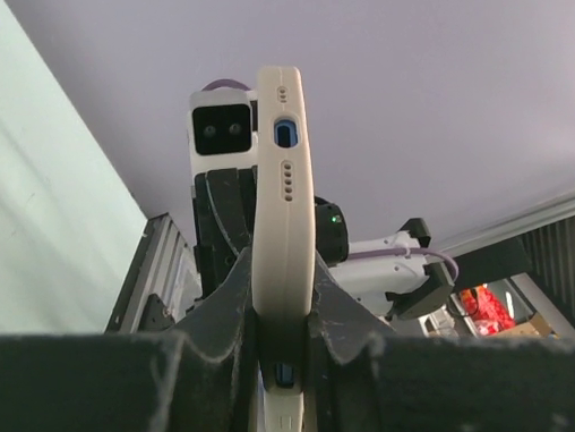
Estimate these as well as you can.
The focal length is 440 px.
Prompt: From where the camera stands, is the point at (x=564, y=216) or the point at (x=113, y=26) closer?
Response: point at (x=113, y=26)

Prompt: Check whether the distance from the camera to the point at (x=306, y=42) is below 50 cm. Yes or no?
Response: no

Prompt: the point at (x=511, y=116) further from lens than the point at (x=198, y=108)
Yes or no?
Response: yes

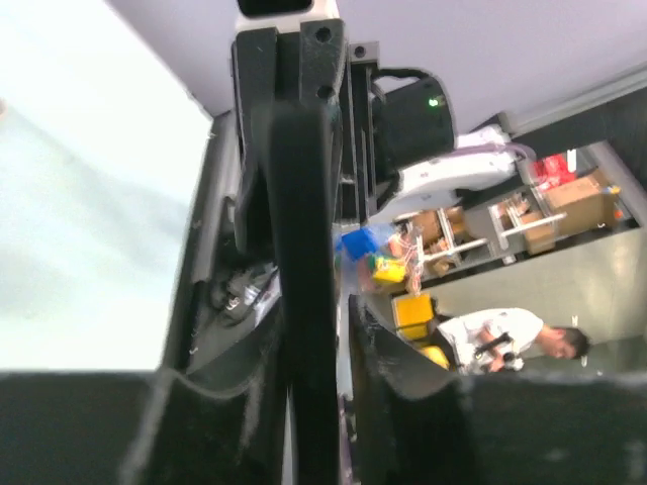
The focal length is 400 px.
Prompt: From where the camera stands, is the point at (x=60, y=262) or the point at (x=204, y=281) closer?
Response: point at (x=60, y=262)

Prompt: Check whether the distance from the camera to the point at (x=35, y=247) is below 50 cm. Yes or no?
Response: yes

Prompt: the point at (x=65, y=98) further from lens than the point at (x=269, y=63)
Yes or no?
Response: yes

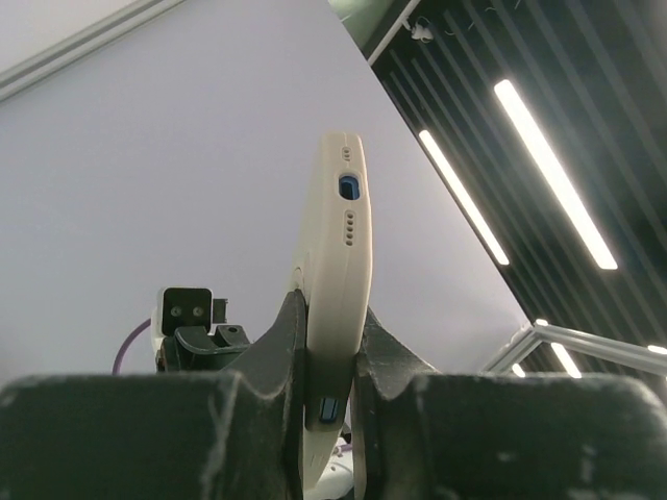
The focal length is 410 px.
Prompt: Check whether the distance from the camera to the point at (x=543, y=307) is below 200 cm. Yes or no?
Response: no

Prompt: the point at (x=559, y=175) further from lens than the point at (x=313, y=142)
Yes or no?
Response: yes

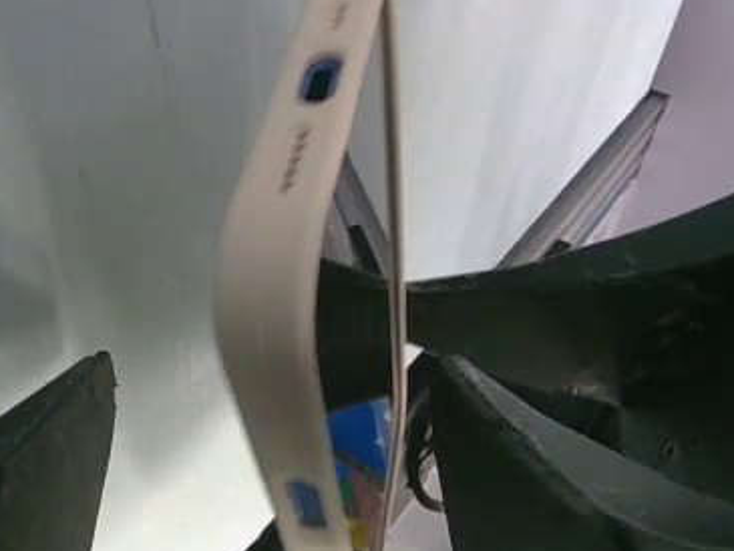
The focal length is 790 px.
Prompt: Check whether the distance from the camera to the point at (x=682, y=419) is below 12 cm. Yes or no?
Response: no

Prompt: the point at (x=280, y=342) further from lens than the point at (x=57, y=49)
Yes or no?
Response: no

